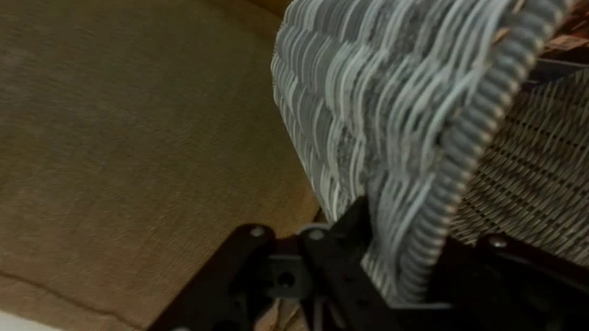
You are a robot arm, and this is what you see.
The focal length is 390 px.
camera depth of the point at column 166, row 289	39.6 centimetres
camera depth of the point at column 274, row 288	10.0 centimetres
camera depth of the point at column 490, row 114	9.3 centimetres
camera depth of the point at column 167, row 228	39.6 centimetres
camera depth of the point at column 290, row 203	43.3 centimetres
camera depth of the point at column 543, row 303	10.3 centimetres
